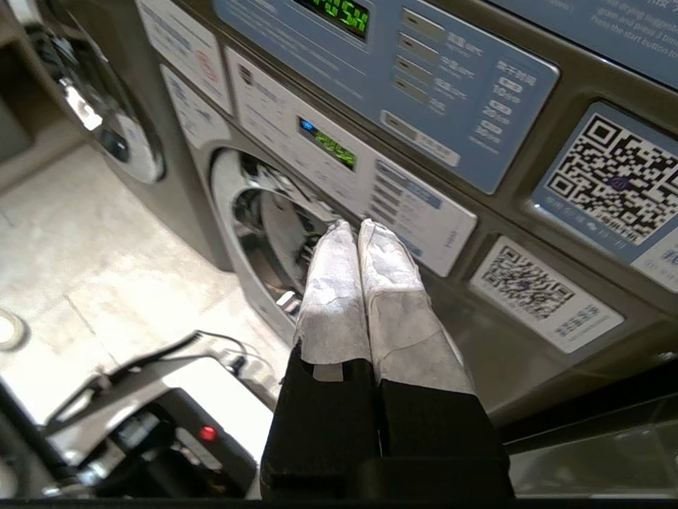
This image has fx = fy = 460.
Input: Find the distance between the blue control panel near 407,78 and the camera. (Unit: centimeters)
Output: 29.9 centimeters
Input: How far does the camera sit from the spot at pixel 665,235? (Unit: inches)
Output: 10.3 inches
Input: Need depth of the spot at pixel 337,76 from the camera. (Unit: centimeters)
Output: 34.3 centimeters
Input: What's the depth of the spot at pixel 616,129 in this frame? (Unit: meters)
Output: 0.238 meters
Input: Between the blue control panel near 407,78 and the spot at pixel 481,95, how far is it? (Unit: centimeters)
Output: 5.2 centimeters
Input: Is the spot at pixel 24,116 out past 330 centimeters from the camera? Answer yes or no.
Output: No
